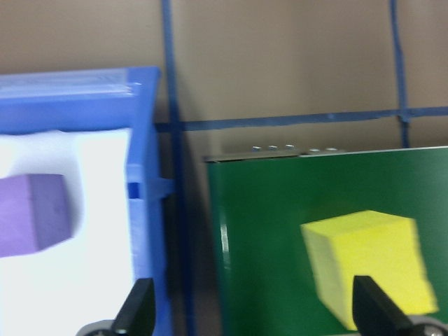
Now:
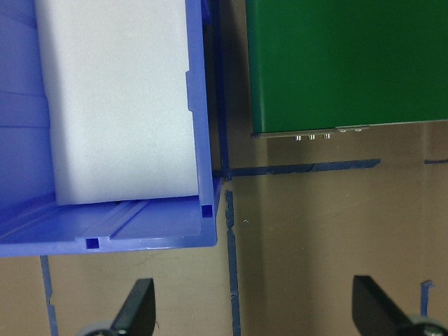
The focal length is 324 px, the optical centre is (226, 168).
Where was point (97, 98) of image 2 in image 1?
[36, 283]
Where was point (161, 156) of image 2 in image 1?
out of view
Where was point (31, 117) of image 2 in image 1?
out of view
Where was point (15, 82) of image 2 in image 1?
out of view
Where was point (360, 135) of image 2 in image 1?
hidden
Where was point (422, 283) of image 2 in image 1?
out of view
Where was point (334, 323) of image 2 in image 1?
out of view
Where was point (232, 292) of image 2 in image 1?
out of view
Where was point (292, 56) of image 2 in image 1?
[260, 254]
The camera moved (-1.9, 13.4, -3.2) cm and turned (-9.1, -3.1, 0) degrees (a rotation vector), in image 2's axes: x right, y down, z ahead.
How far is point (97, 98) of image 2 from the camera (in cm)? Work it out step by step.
In image 1: (36, 283)
Lens distortion: small
With the camera's turn undone = (36, 283) rotated by (9.1, 3.1, 0) degrees = (66, 225)
Shift in y = 225 - 98 = 127 px
Pixels from centre = 225 - 168 = 57 px
Depth = (focal length * move down - pixels from centre * move ahead) / shift = (324 * 13.4 - 57 * (-3.2)) / 127 = (4341.6 - (-182.4)) / 127 = 4524 / 127 = 35.6 cm
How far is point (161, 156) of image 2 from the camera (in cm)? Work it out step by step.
In image 1: out of view, so can't triangulate
Depth ~ 35.9 cm
